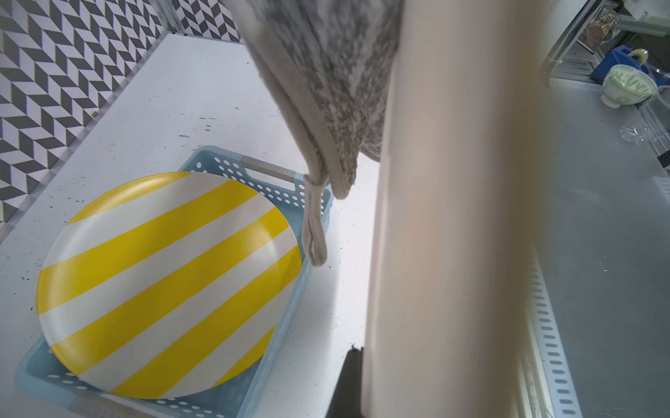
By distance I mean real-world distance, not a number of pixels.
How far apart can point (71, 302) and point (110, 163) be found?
306 mm

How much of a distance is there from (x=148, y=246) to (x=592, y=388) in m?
0.58

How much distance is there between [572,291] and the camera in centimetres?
36.8

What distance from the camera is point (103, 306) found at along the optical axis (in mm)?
233

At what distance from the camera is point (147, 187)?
10.62 inches

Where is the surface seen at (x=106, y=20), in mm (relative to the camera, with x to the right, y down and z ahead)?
(-482, -367, 465)

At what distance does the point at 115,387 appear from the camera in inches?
8.56

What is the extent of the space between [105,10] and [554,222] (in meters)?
0.93

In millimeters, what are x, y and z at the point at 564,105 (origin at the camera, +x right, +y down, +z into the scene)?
(503, -252, 551)

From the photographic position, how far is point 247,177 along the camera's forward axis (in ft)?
1.14

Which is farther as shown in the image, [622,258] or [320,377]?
[622,258]

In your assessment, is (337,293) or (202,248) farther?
(337,293)

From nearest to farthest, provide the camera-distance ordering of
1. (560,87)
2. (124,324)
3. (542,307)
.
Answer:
(124,324) → (542,307) → (560,87)

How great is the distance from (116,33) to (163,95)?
14.5 centimetres

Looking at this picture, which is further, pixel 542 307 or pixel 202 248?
pixel 542 307

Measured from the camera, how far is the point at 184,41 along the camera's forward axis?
58.0cm

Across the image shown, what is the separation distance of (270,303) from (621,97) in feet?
2.64

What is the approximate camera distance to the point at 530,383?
312 millimetres

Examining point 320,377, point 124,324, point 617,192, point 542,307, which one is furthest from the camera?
point 617,192

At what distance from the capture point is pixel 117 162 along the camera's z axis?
0.42 metres

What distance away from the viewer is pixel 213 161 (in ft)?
1.09

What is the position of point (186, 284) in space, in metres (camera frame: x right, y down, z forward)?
(-0.187, 0.071, 0.268)

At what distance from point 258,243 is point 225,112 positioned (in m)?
0.33
